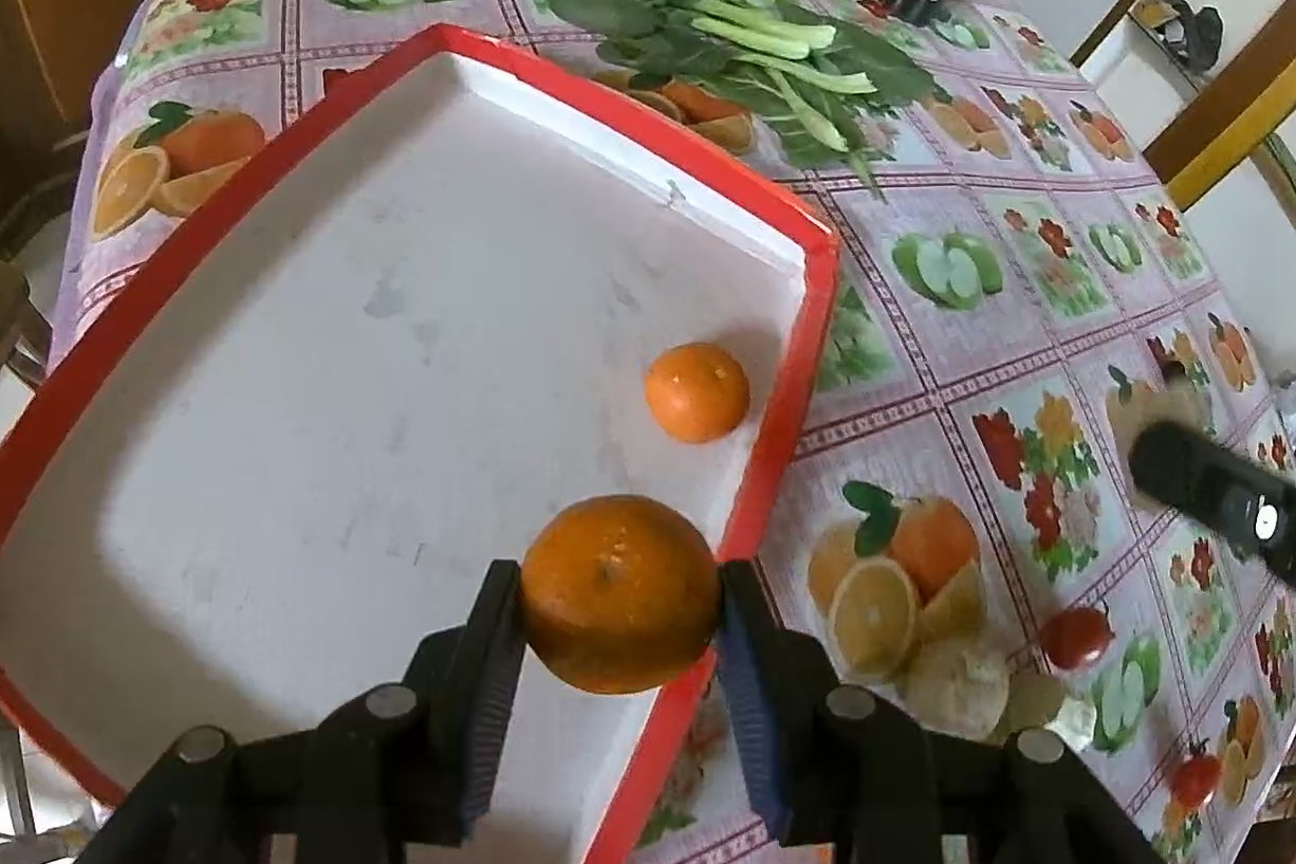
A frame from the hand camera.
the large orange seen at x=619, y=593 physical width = 3.4 cm
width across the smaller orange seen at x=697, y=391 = 3.4 cm
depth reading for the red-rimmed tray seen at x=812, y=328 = 22.7 cm
